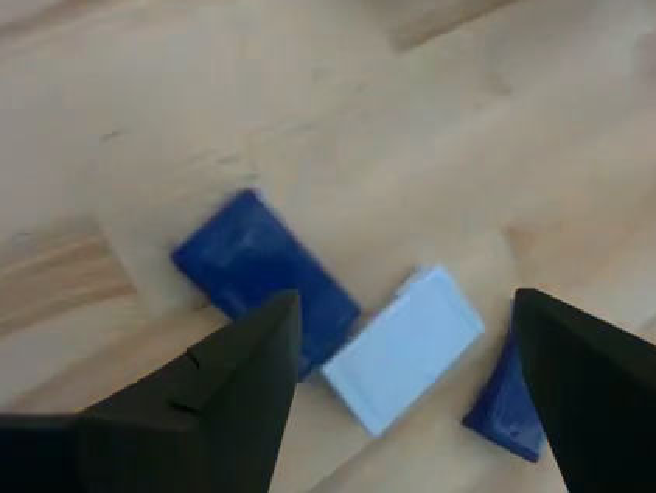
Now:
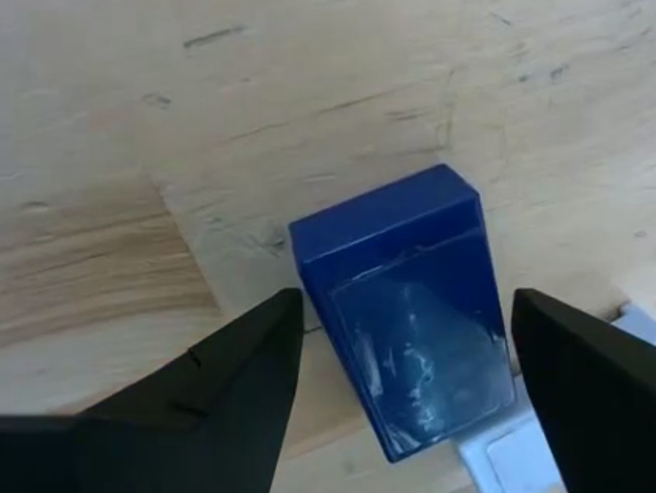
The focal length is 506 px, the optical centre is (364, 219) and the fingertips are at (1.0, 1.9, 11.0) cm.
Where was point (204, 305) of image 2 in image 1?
[125, 294]
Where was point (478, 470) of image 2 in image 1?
[335, 382]
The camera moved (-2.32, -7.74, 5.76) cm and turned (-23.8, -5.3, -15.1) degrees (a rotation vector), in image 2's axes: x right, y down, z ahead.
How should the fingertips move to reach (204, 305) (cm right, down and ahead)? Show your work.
Match in image 1: (125, 294)
Lens distortion: small
With the camera's turn undone = (125, 294) rotated by (23.8, 5.3, 15.1) degrees = (187, 23)
Shift in y = 23 − 305 = -282 px
Pixels from centre = 23 − 219 = -196 px
Depth = (focal length × move down − pixels from centre × move ahead) / shift = (506 × (-7.74) − (-196) × 5.76) / (-282) = (-3916.44 − (-1128.96)) / (-282) = -2787.48 / (-282) = 9.9 cm
Right of the camera = (x − centre x) × depth / focal length = (204 − 364) × 9.9 / 506 = -3.1 cm
Down from the camera = (y − centre y) × depth / focal length = (305 − 219) × 9.9 / 506 = 1.7 cm
Offset = (right, down, depth) − fingertips = (-3.1, 1.7, 9.9) − (1.0, 1.9, 11.0) = (-4.1, -0.2, -1.1) cm
Between the fingers? maybe
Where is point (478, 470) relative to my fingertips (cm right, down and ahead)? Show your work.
Match in image 1: (335, 382)
Lens distortion: small
With the camera's turn undone = (335, 382) rotated by (23.8, 5.3, 15.1) degrees = (370, 162)
Shift in y = 162 − 470 = -308 px
Pixels from centre = 162 − 219 = -57 px
Depth = (focal length × move down − pixels from centre × move ahead) / shift = (506 × (-7.74) − (-57) × 5.76) / (-308) = (-3916.44 − (-328.32)) / (-308) = -3588.12 / (-308) = 11.6 cm
Right of the camera = (x − centre x) × depth / focal length = (478 − 364) × 11.6 / 506 = 2.6 cm
Down from the camera = (y − centre y) × depth / focal length = (470 − 219) × 11.6 / 506 = 5.8 cm
Offset = (right, down, depth) − fingertips = (2.6, 5.8, 11.6) − (1.0, 1.9, 11.0) = (1.6, 3.9, 0.6) cm
Between the fingers? no
